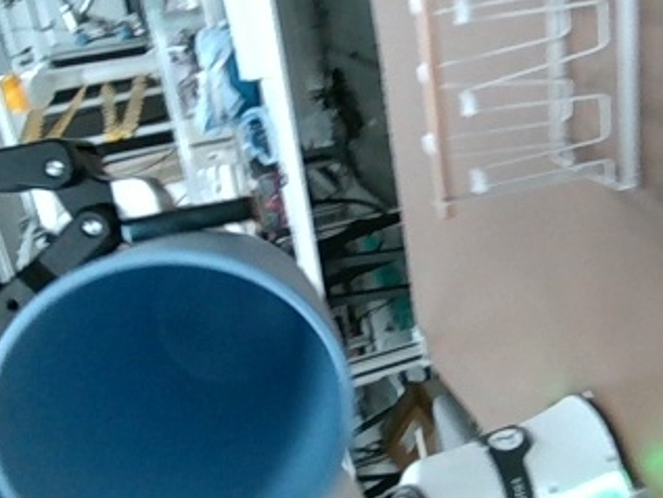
- Looking at this photo, what's the depth of the holder at pixel (530,99)?
- 90.5 centimetres
- Do you think the spot at pixel (226,484) or the spot at pixel (513,388) is closer to the camera?
- The spot at pixel (226,484)
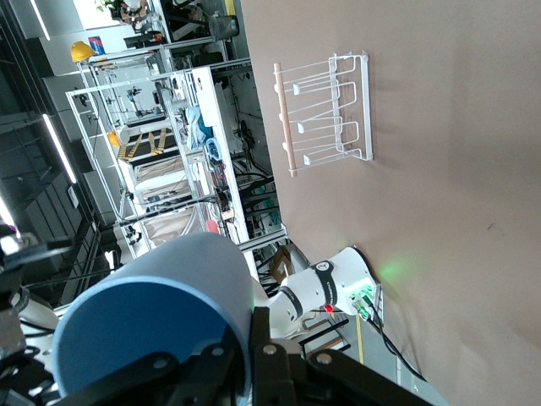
- Looking at this photo, what's the depth of the cup at pixel (161,321)?
- 18.9 centimetres
- Do you think the spot at pixel (500,52) or the spot at pixel (309,211) is closer to the camera?
- The spot at pixel (500,52)
